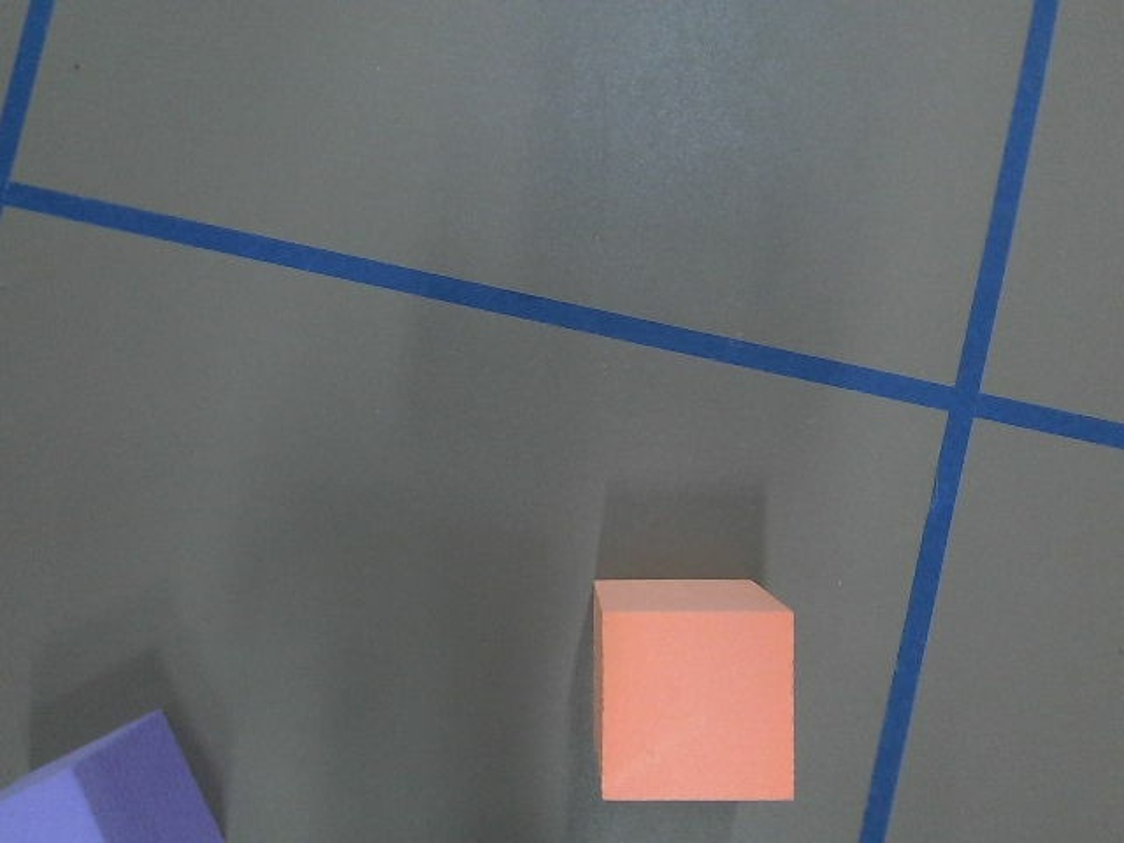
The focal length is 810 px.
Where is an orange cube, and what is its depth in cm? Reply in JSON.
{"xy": [692, 654], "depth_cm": 26.4}
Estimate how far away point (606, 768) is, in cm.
26.3
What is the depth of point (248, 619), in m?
0.325
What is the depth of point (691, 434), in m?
0.327
